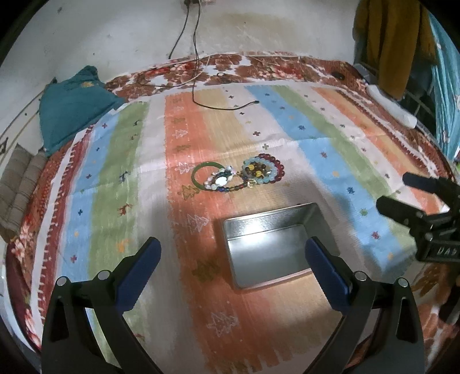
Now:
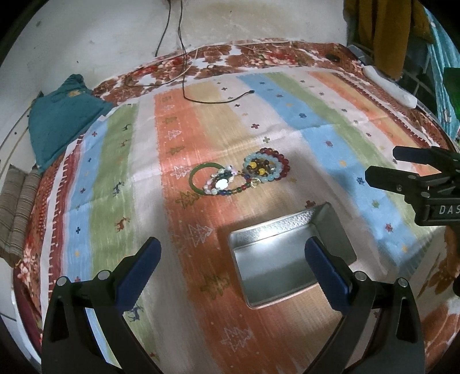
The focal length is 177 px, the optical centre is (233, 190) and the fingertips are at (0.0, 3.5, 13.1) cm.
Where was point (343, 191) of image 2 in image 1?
[333, 198]
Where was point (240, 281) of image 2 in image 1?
[231, 269]
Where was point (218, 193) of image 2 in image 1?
[216, 189]
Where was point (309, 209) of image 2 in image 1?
[298, 208]
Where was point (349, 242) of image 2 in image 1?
[335, 244]
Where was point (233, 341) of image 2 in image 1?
[219, 326]
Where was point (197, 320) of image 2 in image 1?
[187, 303]
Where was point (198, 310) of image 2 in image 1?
[188, 293]
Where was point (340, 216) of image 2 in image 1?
[327, 219]
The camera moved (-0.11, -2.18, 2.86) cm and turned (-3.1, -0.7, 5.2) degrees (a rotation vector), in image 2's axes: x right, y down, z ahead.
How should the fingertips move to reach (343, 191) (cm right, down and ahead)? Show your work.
Same point in image 1: (333, 198)
Lens distortion: significant, but it mostly cancels in the depth
Corrected for the turn = (333, 198) rotated by (3.1, 0.7, -5.2) degrees = (336, 179)
Parallax in y = 179 − 191 = -12 px
Pixels from centre = 179 − 190 = -11 px
Depth = (focal length × move down − pixels from centre × move ahead) ÷ parallax = (177 × (-2.18) − (-11) × 2.86) ÷ (-12) = (-385.86 − (-31.46)) ÷ (-12) = -354.4 ÷ (-12) = 29.5 cm
Right of the camera ≈ 21.4 cm
Down from the camera ≈ 0.2 cm
Offset = (right, down, depth) − fingertips = (21.4, 0.2, 29.5) − (0.0, 3.5, 13.1) = (21.4, -3.3, 16.4) cm
Is that point where the fingertips would close? no
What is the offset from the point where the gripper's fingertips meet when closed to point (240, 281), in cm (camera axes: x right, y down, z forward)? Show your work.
Same point in image 1: (231, 269)
Lens distortion: too large to triangulate
Depth ≈ 16.6 cm
Right of the camera ≈ 0.7 cm
Down from the camera ≈ 9.5 cm
Offset = (right, down, depth) − fingertips = (0.7, 9.5, 16.6) − (0.0, 3.5, 13.1) = (0.7, 6.0, 3.5) cm
Is that point where the fingertips would close? no
